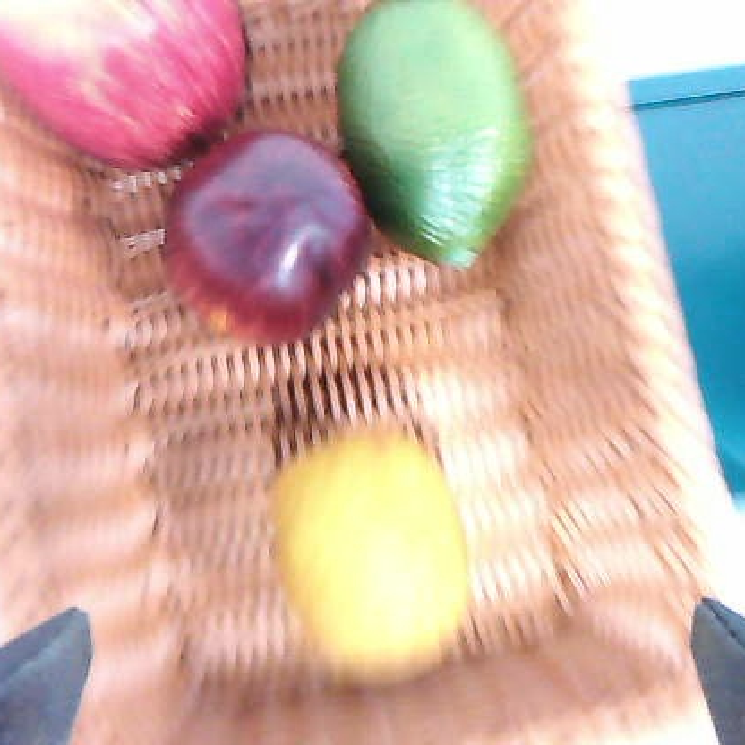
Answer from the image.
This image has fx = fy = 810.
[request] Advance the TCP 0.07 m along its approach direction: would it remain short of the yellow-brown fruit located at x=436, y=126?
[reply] yes
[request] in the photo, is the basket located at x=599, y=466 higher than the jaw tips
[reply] yes
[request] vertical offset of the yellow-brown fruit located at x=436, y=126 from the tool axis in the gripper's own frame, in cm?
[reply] up 7.1 cm
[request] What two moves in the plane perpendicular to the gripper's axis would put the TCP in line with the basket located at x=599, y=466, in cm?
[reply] right 6.2 cm and down 2.7 cm
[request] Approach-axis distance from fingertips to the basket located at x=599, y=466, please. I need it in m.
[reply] 0.126 m
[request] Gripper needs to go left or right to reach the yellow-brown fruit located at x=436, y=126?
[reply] right
